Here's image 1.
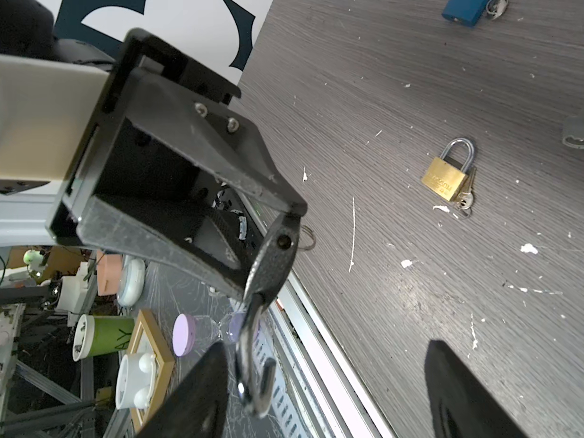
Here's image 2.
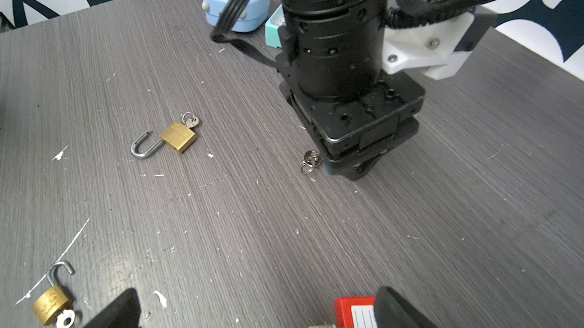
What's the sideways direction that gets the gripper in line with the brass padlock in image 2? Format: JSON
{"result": "left"}
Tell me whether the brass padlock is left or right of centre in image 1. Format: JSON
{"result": "right"}
